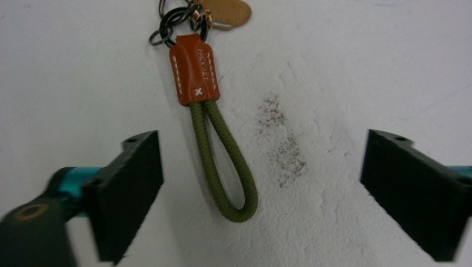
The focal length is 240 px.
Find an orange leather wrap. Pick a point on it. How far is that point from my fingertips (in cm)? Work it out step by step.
Where the fingertips would meet: pixel (254, 151), depth ≈ 11.2 cm
Orange leather wrap: pixel (190, 53), depth ≈ 13.0 cm
Ahead = object depth − fingertip depth = 13.0 − 11.2 = 1.8 cm
Right of the fingertips ≈ -3.3 cm
Down from the fingertips ≈ -5.1 cm
Total distance = √(ahead² + right² + down²) = √(1.8² + (-3.3)² + (-5.1)²) = 6.3 cm
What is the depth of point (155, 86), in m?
0.14
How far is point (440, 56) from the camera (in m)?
0.16
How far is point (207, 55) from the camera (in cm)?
13.3
